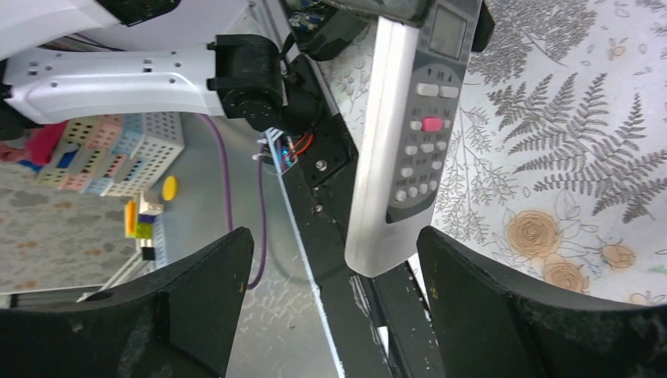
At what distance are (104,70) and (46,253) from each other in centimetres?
187.7

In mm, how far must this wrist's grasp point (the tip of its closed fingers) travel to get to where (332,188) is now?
275

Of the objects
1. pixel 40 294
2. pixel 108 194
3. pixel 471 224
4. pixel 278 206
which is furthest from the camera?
pixel 40 294

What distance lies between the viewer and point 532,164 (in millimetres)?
291

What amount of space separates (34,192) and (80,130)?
169.7cm

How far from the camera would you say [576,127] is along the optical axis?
276 mm

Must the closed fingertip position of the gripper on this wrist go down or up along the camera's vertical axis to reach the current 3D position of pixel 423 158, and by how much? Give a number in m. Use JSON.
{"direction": "up", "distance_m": 0.033}

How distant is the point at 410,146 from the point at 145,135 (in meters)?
0.619

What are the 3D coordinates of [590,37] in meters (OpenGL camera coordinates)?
(0.211, 0.129, -0.280)

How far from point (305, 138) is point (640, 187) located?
34.3 cm

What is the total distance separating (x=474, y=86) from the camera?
335 millimetres

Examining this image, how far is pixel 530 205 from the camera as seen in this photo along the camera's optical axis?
28.7cm

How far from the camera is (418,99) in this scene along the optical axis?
12.5 cm

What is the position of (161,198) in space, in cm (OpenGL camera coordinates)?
(-36.9, -1.3, -71.3)

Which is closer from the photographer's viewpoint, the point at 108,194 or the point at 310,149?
the point at 310,149

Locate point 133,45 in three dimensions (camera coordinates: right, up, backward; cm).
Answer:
(-36.6, 26.5, -60.5)

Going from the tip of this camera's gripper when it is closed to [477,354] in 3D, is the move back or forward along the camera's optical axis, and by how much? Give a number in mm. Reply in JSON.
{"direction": "back", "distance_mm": 63}

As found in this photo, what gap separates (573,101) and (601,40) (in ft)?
0.171

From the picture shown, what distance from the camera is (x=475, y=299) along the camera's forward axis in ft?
0.289

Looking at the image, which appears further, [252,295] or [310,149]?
[252,295]

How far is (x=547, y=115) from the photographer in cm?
29.1

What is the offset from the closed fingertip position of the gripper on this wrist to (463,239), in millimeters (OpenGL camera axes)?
(120, -25, -168)

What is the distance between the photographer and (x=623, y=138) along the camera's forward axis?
25.5 centimetres

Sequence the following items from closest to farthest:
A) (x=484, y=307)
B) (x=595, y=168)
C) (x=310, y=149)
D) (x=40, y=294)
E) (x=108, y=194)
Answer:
(x=484, y=307), (x=595, y=168), (x=310, y=149), (x=108, y=194), (x=40, y=294)

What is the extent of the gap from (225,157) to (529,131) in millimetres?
458

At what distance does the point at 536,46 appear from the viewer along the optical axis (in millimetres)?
305

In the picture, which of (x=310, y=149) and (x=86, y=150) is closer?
(x=310, y=149)
